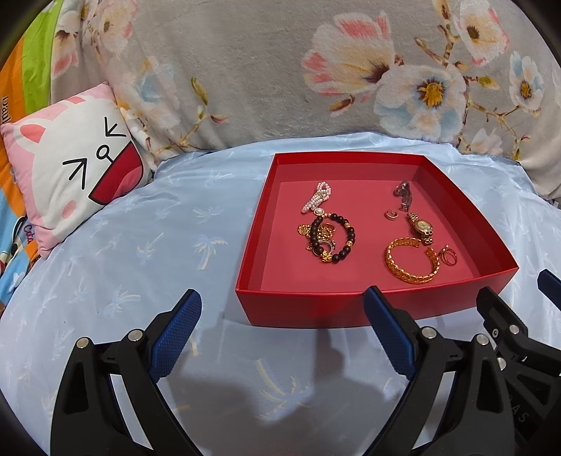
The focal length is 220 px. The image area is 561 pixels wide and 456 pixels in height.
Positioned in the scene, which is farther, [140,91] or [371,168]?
[140,91]

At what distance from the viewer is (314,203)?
257 mm

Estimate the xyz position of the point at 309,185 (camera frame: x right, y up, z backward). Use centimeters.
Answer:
(4.2, 6.3, -31.6)

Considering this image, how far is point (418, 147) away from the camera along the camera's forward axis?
13.11 inches

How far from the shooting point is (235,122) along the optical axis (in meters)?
0.415

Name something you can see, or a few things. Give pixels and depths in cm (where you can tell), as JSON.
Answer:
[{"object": "dark bead bracelet", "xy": [345, 242]}, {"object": "dark watch", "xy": [403, 195], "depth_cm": 27.1}, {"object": "small ring", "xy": [391, 215]}, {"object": "pearl strand", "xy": [317, 198]}, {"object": "red open box", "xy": [302, 312], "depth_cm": 13.2}, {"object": "gold ring", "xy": [449, 258]}]

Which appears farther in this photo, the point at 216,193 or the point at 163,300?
the point at 216,193

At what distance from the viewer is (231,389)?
0.112 meters

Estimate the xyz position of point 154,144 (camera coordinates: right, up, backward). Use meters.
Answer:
(-0.329, 0.216, -0.460)

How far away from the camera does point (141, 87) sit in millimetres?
346

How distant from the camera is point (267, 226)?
224 mm

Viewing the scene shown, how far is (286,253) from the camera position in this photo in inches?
8.38

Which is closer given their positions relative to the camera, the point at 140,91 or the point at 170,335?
the point at 170,335

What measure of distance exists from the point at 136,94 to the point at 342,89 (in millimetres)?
472

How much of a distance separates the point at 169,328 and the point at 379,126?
47.1cm

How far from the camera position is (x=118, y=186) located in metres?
0.387

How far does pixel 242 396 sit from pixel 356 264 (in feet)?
0.491

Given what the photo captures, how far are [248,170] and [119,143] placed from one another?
0.339 metres
